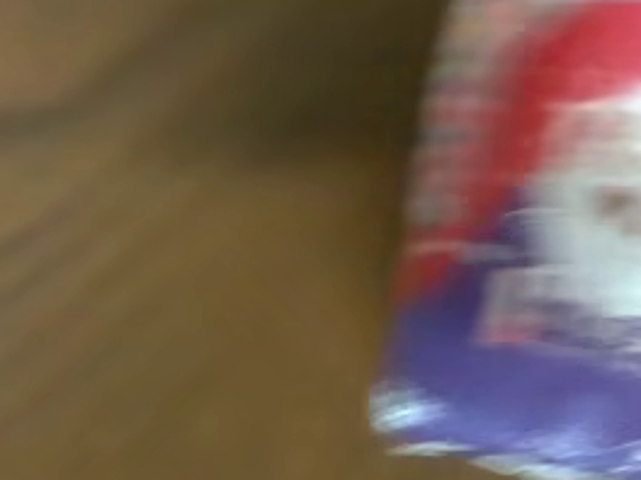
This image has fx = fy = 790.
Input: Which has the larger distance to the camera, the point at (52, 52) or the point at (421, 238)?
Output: The point at (52, 52).
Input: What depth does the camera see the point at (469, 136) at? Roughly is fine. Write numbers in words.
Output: Eighteen centimetres.
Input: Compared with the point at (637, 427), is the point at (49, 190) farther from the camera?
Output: Yep.
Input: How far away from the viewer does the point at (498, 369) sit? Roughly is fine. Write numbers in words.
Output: Seventeen centimetres.
